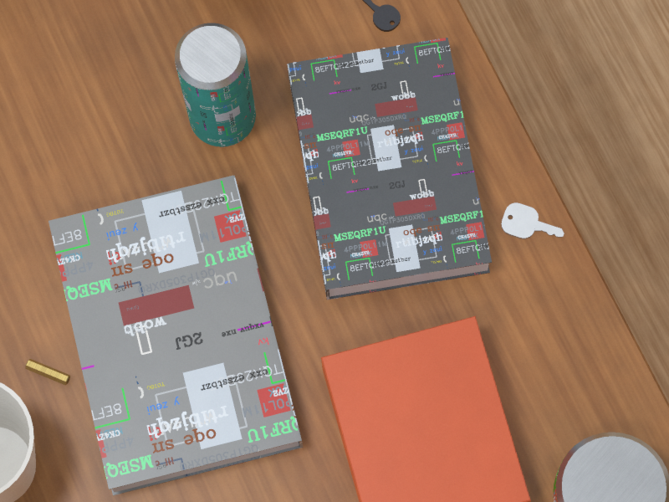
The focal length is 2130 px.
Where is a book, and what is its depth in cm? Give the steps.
Location: (174, 335)
Edge pixels: (138, 198), (206, 471)
Size in pixels = sqrt((206 - 138)^2 + (471 - 198)^2) = 281 px
Actual size: about 21.8 cm
Distance = focal length * actual size / size in pixels = 2130 * 21.8 / 281 = 165.2 cm
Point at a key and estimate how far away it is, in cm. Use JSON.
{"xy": [384, 16], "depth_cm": 171.5}
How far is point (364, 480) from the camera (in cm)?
157.0
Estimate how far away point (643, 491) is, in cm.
156.8
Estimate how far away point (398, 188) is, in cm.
164.6
